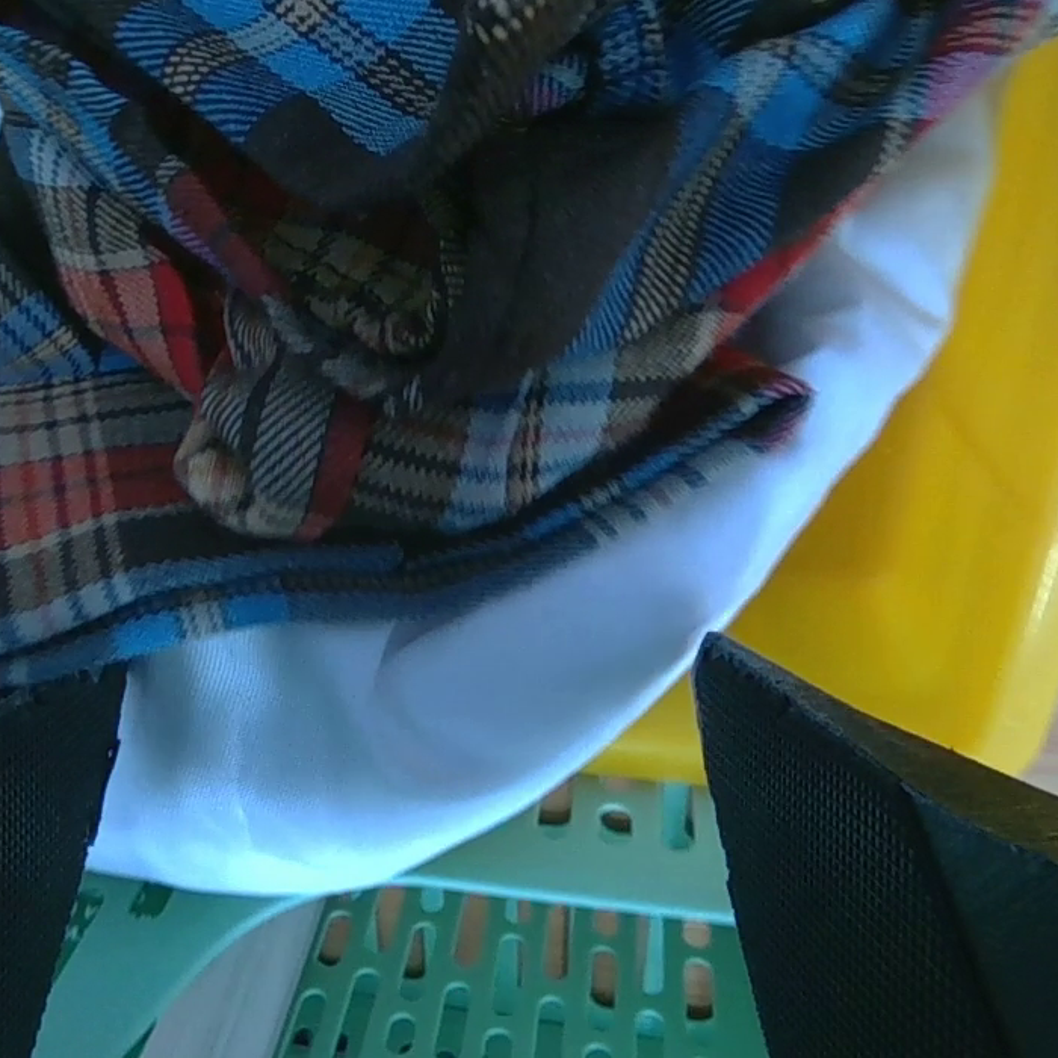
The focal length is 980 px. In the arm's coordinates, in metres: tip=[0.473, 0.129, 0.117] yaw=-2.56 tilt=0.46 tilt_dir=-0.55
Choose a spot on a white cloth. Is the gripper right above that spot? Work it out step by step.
White cloth: pixel (333, 742)
Where the gripper would land: (406, 647)
Offset right in the image ≈ -0.003 m
Offset up in the image ≈ 0.002 m
Image right, in the arm's axes = (cos(yaw), sin(yaw)) = (cos(-2.56), sin(-2.56)) = (-0.836, -0.549)
Image up, in the arm's axes = (-sin(yaw), cos(yaw)) = (0.549, -0.836)
Move = offset right × image right + offset up × image up = -0.003 × (-0.836, -0.549) + 0.002 × (0.549, -0.836) = (0.004, 0.000) m
Goal = tip + move = (0.473, 0.129) + (0.004, 0.000) = (0.477, 0.129) m
Length of the move = √(0.004² + 0.000²) = 0.004 m
Lined up (within 0.02 m)? 0.004 < 0.02, so yes
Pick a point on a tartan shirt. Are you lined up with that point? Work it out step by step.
Tartan shirt: pixel (346, 266)
Where the gripper would land: (406, 647)
Offset right in the image ≈ -0.001 m
Offset up in the image ≈ 0.062 m
Image right, in the arm's axes = (cos(yaw), sin(yaw)) = (cos(-2.56), sin(-2.56)) = (-0.836, -0.549)
Image up, in the arm's axes = (-sin(yaw), cos(yaw)) = (0.549, -0.836)
Move = offset right × image right + offset up × image up = -0.001 × (-0.836, -0.549) + 0.062 × (0.549, -0.836) = (0.035, -0.051) m
Goal = tip + move = (0.473, 0.129) + (0.035, -0.051) = (0.508, 0.078) m
Length of the move = √(0.035² + (-0.051)²) = 0.062 m
Lined up (within 0.02 m)? 0.062 ≥ 0.02, so no
